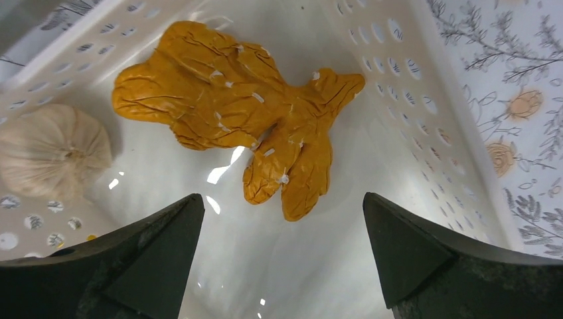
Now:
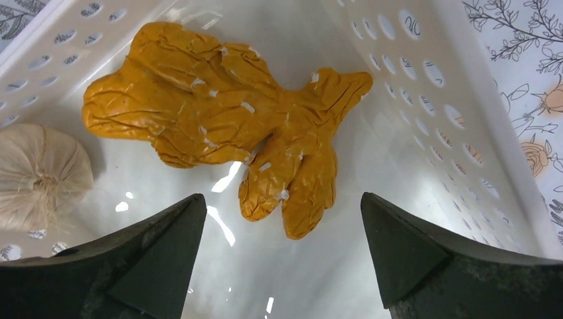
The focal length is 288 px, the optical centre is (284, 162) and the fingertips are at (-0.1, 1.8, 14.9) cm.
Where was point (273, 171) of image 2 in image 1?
[276, 156]
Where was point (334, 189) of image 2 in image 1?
[328, 176]
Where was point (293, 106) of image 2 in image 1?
[297, 98]
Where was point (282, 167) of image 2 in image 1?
[284, 153]
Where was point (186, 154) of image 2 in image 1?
[201, 137]
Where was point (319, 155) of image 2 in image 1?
[317, 144]
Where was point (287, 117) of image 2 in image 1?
[291, 108]
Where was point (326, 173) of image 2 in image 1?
[322, 160]
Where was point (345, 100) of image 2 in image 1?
[341, 96]
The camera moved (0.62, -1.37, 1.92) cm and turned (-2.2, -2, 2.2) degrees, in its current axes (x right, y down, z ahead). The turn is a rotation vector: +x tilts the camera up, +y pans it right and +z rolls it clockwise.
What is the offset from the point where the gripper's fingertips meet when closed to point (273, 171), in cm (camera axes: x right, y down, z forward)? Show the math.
Match in image 1: (276, 156)
Lens distortion: small
With the camera's turn undone = (276, 156) rotated by (2.2, 2, -2.2) degrees = (286, 145)
Disparity in y = 145 - 171 = -26 px
Pixels from centre = 145 - 162 = -17 px
Depth = (focal length * move down - pixels from centre * move ahead) / disparity = (288 * (-1.37) - (-17) * 1.92) / (-26) = (-394.56 - (-32.64)) / (-26) = -361.92 / (-26) = 13.9 cm
Right of the camera = (x - centre x) * depth / focal length = (273 - 284) * 13.9 / 288 = -0.5 cm
Down from the camera = (y - centre y) * depth / focal length = (171 - 162) * 13.9 / 288 = 0.4 cm
Offset = (right, down, depth) - fingertips = (-0.5, 0.4, 13.9) - (-0.1, 1.8, 14.9) = (-0.4, -1.4, -1.0) cm
Between the fingers? maybe
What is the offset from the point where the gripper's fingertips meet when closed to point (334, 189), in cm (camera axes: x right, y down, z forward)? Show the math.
Match in image 1: (328, 176)
Lens distortion: small
With the camera's turn undone = (328, 176) rotated by (2.2, 2, -2.2) degrees = (339, 163)
Disparity in y = 163 - 189 = -26 px
Pixels from centre = 163 - 162 = 1 px
Depth = (focal length * move down - pixels from centre * move ahead) / disparity = (288 * (-1.37) - 1 * 1.92) / (-26) = (-394.56 - 1.92) / (-26) = -396.48 / (-26) = 15.2 cm
Right of the camera = (x - centre x) * depth / focal length = (334 - 284) * 15.2 / 288 = 2.6 cm
Down from the camera = (y - centre y) * depth / focal length = (189 - 162) * 15.2 / 288 = 1.4 cm
Offset = (right, down, depth) - fingertips = (2.6, 1.4, 15.2) - (-0.1, 1.8, 14.9) = (2.7, -0.4, 0.3) cm
Between the fingers? maybe
